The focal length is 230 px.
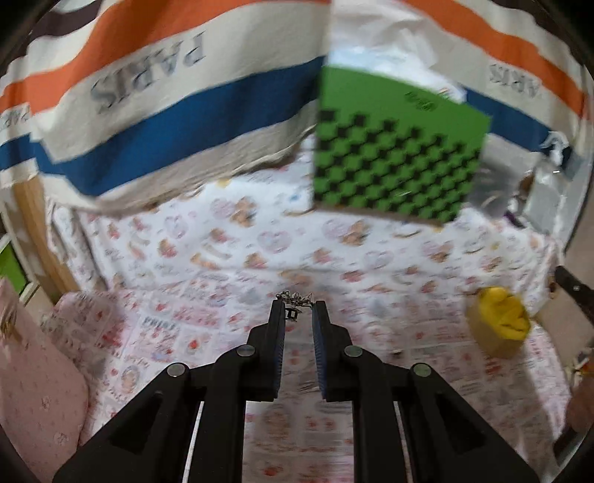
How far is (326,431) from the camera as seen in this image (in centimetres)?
15.9

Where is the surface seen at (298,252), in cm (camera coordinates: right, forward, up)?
(0.3, 28.0, -0.6)

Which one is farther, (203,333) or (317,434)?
(203,333)

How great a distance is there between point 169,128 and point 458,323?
0.451 m

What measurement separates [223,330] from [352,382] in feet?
0.720

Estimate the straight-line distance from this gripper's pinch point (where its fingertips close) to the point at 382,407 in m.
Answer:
0.087

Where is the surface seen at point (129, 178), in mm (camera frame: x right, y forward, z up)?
(-187, 199, 78)

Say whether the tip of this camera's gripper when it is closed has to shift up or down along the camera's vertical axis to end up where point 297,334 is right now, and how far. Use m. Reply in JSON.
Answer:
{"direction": "down", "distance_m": 0.065}

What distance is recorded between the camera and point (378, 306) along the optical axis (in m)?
0.295

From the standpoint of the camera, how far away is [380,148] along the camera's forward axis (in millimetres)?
178

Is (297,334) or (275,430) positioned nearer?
(275,430)

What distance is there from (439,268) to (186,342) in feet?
1.146

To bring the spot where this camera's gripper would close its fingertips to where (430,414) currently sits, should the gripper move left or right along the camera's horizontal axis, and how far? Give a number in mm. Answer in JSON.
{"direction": "right", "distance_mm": 37}

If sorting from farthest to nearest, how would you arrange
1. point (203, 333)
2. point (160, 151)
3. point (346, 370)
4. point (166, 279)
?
point (166, 279) > point (203, 333) > point (160, 151) > point (346, 370)

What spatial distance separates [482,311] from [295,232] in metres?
0.306

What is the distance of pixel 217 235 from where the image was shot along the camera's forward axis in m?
0.276

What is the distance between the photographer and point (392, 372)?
2.52 inches

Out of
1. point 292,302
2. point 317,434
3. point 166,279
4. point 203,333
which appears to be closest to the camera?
point 292,302

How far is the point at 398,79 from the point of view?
0.136 meters

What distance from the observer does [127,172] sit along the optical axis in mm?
194

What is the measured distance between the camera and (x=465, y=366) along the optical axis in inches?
8.15

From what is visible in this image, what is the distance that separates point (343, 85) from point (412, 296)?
29.6 cm

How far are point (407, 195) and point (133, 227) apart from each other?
1.185 feet

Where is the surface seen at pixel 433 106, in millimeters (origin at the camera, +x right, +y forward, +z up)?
(121, 145, 124)

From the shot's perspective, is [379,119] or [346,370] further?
[379,119]

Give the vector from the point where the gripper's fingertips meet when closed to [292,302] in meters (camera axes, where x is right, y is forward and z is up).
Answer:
(-0.002, 0.001, 0.003)

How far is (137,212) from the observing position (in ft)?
0.856
